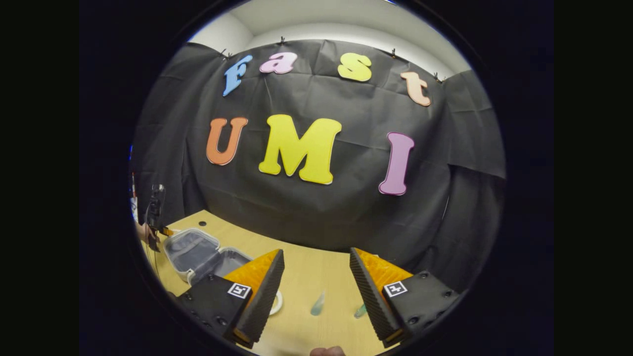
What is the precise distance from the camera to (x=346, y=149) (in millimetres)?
695

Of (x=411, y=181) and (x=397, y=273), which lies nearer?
(x=397, y=273)

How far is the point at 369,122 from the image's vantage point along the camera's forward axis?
0.689 m

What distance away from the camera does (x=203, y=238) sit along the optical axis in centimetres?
53.6

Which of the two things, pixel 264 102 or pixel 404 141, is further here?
pixel 264 102

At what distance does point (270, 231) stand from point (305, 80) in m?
0.992

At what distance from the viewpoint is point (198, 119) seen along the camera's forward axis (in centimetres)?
86.5

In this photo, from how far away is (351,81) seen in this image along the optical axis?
69.1 cm

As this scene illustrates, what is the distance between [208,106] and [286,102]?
0.725m

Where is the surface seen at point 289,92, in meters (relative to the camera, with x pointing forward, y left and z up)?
(0.736, 0.158, 0.566)

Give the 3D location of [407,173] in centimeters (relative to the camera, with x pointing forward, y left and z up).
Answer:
(68.1, -44.5, 4.2)

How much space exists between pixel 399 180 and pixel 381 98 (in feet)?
1.659

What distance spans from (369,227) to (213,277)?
76.7 centimetres

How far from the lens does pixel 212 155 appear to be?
846mm

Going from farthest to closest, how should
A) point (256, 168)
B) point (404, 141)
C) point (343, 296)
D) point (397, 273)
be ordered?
point (256, 168), point (404, 141), point (343, 296), point (397, 273)

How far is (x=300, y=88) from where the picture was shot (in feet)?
2.393

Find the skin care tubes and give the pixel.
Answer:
(317, 304)

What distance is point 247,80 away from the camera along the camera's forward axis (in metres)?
0.798
